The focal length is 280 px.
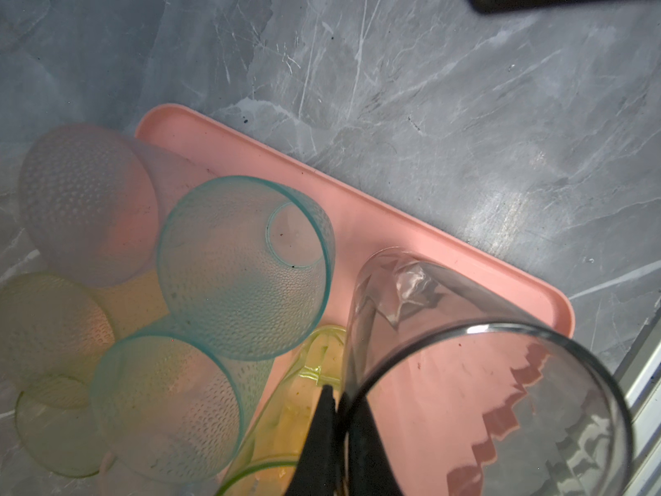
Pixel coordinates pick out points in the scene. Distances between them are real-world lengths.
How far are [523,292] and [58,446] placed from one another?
1.215 feet

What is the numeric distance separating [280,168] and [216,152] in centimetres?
5.5

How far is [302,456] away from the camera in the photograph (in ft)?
0.221

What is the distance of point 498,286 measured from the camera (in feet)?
0.738

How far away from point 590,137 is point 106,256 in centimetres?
33.1

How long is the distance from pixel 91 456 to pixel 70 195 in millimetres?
180

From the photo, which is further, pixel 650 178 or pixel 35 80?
pixel 35 80

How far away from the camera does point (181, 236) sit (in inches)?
4.98

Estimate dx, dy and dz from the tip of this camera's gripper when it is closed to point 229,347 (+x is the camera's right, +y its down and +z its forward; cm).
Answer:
(-5.2, -0.5, 3.8)

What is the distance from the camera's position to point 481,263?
223mm

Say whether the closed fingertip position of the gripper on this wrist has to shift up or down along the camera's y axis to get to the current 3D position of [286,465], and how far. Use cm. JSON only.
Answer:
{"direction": "down", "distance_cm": 3.0}

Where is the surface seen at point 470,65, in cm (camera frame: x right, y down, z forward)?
(10.7, -13.0, 20.3)

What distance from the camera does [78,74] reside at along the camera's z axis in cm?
24.1

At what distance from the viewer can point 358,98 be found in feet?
0.712

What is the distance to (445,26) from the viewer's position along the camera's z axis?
201 mm

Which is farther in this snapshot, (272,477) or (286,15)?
(286,15)

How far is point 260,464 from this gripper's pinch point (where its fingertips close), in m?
0.048

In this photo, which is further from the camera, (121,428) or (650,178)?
(650,178)

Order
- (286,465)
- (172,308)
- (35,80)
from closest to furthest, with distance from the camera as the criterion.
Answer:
(286,465), (172,308), (35,80)

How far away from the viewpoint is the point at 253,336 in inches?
5.17

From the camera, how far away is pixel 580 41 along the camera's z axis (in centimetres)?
19.2

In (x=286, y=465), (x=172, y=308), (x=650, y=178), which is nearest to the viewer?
(x=286, y=465)

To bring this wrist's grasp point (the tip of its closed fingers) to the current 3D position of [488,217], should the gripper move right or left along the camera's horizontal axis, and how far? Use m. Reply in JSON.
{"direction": "right", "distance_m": 0.124}

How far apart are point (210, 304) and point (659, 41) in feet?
1.111

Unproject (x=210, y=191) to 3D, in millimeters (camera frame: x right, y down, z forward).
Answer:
(-51, -23, 121)

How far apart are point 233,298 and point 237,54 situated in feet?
0.630

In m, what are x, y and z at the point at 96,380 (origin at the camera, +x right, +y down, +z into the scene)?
(-0.115, 0.061, 0.144)
